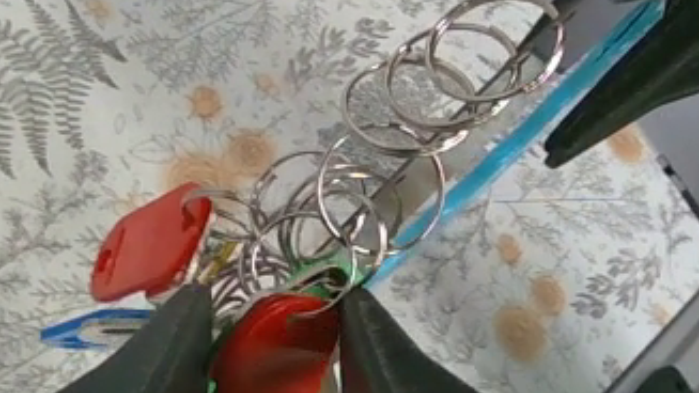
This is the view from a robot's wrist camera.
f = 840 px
the red key at pixel [150, 244] side relative to gripper (left/right) = left
the red key at pixel [150, 244] ahead of fingertips along the gripper's pointing direction (cm) = 2.5
